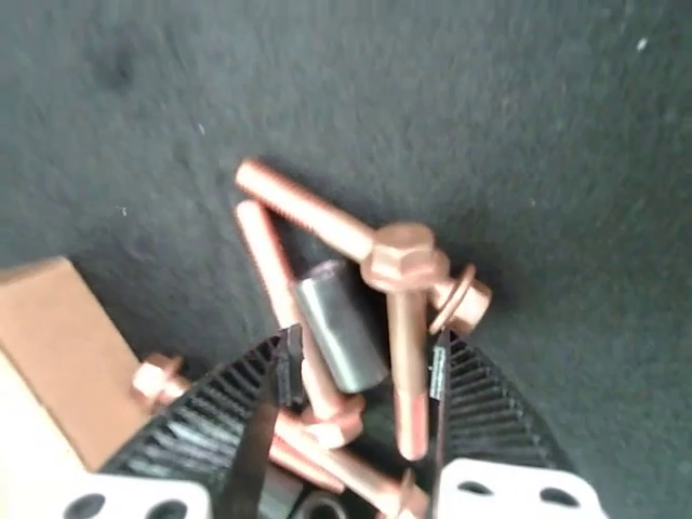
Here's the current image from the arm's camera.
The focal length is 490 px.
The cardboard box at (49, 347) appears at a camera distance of 7.0 inches.
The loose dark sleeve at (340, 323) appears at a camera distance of 5.8 inches.
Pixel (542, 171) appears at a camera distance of 5.0 inches.
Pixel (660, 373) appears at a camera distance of 5.6 inches.
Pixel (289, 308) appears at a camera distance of 6.2 inches.
